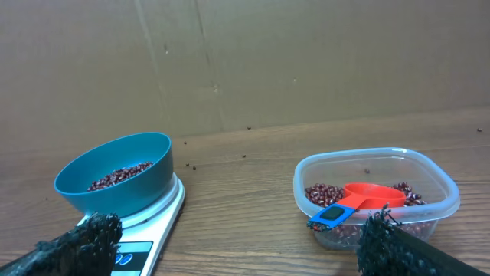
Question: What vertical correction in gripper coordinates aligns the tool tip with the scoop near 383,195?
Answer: 106 mm down

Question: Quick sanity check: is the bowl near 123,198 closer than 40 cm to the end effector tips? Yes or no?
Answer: yes

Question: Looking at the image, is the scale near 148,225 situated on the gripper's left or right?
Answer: left

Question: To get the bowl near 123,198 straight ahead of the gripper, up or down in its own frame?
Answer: down

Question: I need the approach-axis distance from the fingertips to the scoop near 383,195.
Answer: about 158 mm

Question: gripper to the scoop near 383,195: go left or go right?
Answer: right

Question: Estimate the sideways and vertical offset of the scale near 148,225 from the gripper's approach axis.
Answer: 132 mm to the left and 184 mm down

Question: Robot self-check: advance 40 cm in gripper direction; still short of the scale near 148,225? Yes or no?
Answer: no

